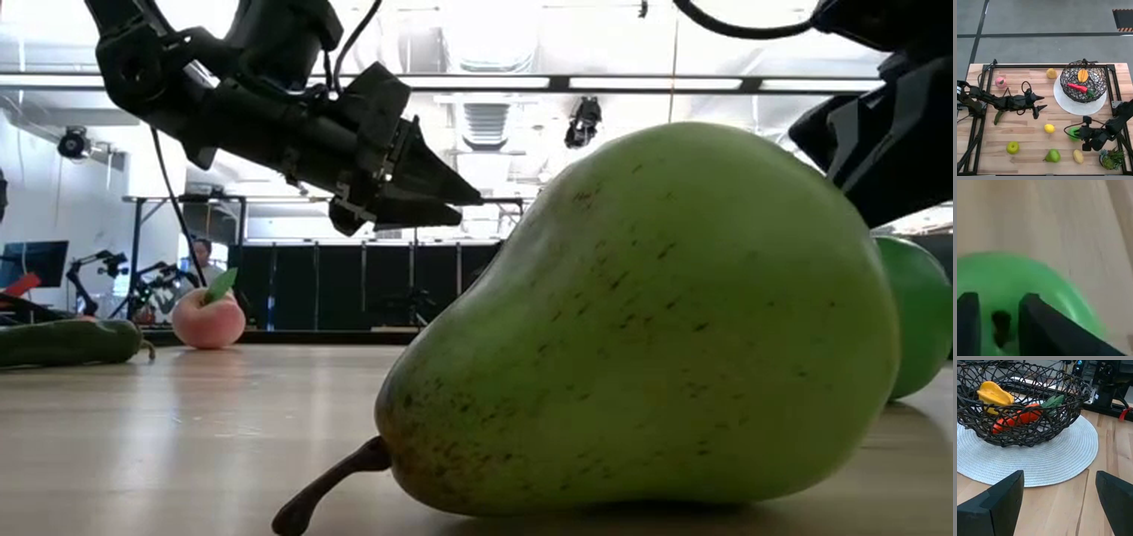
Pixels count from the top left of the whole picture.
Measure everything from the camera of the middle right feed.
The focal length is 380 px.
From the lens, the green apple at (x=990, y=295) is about 115 mm away.
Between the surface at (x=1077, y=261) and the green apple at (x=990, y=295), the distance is 103 mm.
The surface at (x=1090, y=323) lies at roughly 124 mm from the camera.
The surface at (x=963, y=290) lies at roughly 114 mm from the camera.
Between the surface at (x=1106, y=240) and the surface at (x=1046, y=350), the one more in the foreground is the surface at (x=1046, y=350).
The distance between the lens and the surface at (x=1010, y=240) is 204 mm.
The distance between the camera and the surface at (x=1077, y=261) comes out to 211 mm.
